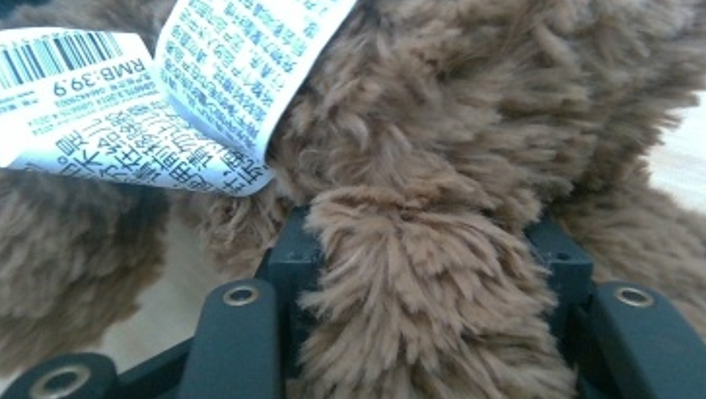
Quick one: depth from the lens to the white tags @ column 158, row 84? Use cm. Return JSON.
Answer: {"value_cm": 9.8}
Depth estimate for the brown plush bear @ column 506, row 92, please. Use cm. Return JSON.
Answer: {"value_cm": 7.2}
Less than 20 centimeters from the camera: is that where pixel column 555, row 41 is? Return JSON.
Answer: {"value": true}
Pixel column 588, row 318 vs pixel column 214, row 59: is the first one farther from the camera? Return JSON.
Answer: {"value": false}
